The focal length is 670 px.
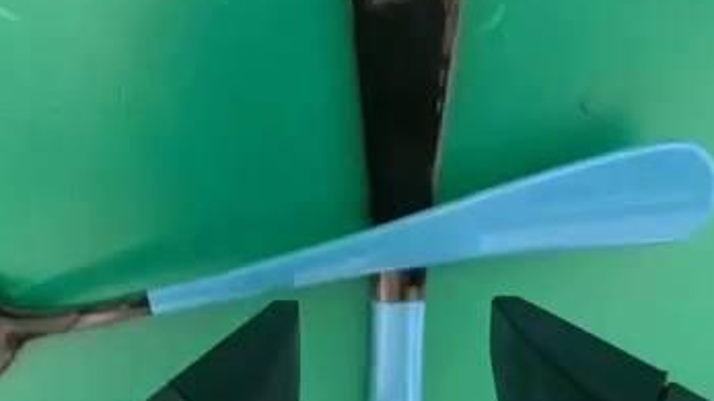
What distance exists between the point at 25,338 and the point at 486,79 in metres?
0.093

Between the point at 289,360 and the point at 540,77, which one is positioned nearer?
the point at 289,360

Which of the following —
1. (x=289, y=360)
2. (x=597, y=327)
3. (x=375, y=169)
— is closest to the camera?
(x=289, y=360)

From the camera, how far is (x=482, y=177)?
12.3cm

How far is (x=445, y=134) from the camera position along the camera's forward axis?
0.119m

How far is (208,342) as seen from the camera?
0.405ft

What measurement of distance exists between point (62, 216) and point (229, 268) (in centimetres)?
3.0

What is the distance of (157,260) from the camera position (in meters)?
0.117

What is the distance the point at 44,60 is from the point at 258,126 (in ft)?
0.115

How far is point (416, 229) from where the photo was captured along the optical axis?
117 millimetres

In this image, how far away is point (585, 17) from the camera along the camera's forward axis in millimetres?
117

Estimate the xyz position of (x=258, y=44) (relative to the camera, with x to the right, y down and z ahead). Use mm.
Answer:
(-16, -25, 108)

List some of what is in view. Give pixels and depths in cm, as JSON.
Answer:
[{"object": "blue-handled fork", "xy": [284, 260], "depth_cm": 11.8}, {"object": "knife", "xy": [394, 66], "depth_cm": 11.1}]

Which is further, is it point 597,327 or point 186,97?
point 597,327

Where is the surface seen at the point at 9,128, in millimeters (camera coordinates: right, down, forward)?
(-56, -12, 105)

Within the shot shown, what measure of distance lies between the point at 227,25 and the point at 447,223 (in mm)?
50

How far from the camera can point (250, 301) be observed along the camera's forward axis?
12.2cm

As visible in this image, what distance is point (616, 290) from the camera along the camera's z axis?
136 mm
